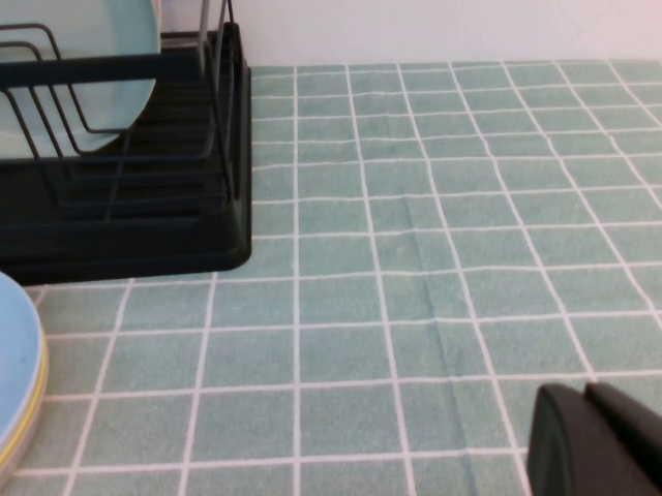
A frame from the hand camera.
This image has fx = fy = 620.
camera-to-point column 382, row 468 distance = 0.300 metres
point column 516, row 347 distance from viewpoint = 0.351 metres
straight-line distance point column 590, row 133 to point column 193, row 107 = 0.319 metres
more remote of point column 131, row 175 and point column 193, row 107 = Point column 193, row 107
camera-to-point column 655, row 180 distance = 0.466 metres
